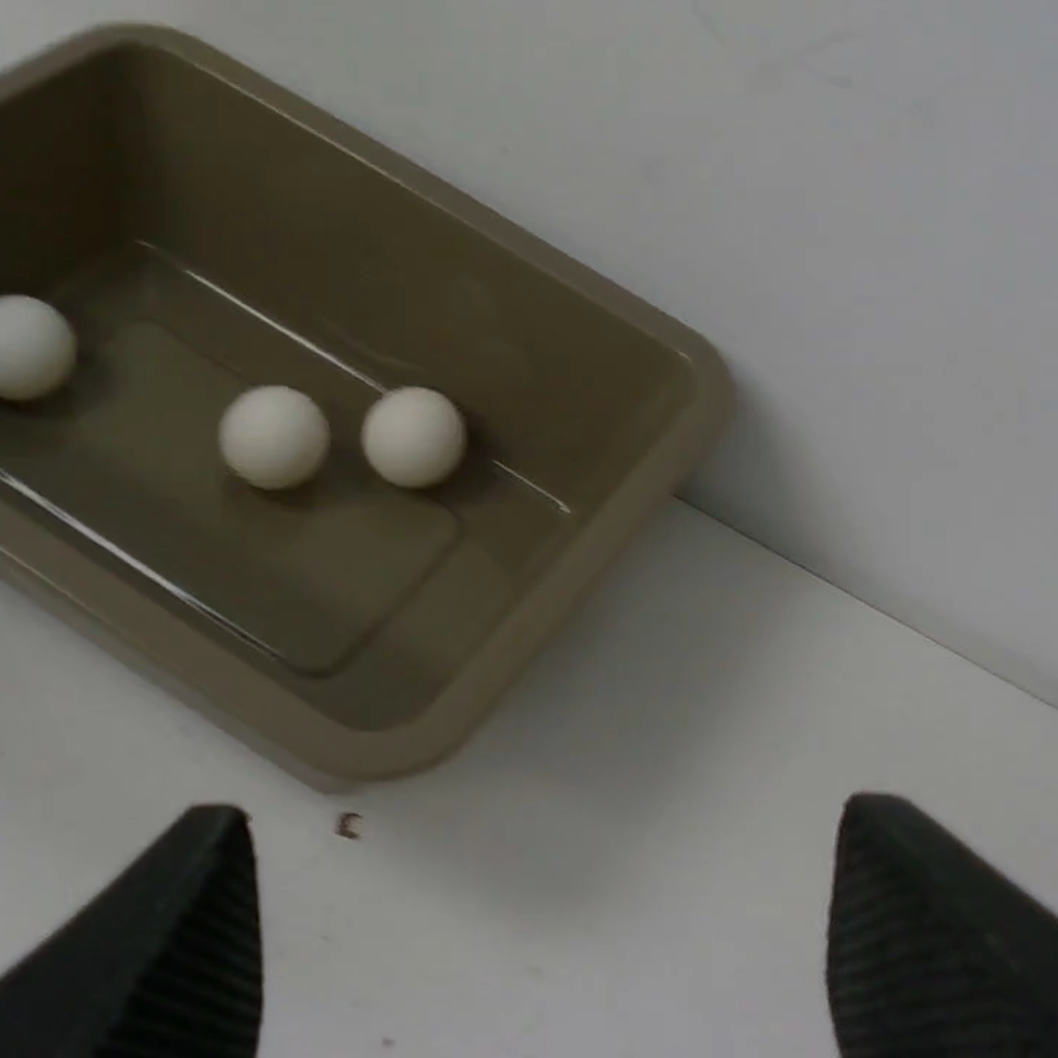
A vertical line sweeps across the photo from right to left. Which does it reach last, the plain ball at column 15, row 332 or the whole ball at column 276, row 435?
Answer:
the plain ball
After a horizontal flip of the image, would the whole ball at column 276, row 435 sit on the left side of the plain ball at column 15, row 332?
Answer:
yes
